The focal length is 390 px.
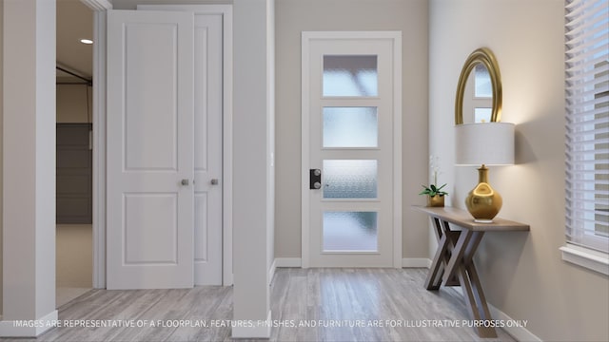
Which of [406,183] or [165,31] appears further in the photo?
[406,183]

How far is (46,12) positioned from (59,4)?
2043 millimetres

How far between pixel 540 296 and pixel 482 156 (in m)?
0.82

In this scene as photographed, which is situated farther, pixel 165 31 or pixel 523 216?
pixel 165 31

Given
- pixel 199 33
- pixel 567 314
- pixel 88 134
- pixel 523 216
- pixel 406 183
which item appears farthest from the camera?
pixel 88 134

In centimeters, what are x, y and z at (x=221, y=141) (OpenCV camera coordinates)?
(-72, -26, 332)

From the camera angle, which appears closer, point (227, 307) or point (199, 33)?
point (227, 307)

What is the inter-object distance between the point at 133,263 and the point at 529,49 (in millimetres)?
3238

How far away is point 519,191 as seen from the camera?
2295mm

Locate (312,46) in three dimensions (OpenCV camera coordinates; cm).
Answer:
(8, -128, 395)

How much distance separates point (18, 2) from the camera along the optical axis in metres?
2.32

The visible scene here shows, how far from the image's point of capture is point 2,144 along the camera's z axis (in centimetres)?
235

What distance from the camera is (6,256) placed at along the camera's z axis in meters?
2.30

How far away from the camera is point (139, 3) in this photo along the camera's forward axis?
339cm

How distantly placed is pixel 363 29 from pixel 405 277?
8.13 ft

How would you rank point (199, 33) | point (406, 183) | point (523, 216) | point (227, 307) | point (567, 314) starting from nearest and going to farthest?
point (567, 314) → point (523, 216) → point (227, 307) → point (199, 33) → point (406, 183)

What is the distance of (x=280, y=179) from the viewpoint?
3.91 metres

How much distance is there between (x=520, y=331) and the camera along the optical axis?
7.36 ft

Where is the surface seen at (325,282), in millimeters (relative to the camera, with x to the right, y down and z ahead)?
(189, 986, 3402)

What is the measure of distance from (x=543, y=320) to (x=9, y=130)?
3240 millimetres

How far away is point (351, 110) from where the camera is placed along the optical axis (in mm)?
3969

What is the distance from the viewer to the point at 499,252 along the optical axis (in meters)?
2.51

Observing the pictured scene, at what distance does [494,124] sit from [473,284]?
1062 mm
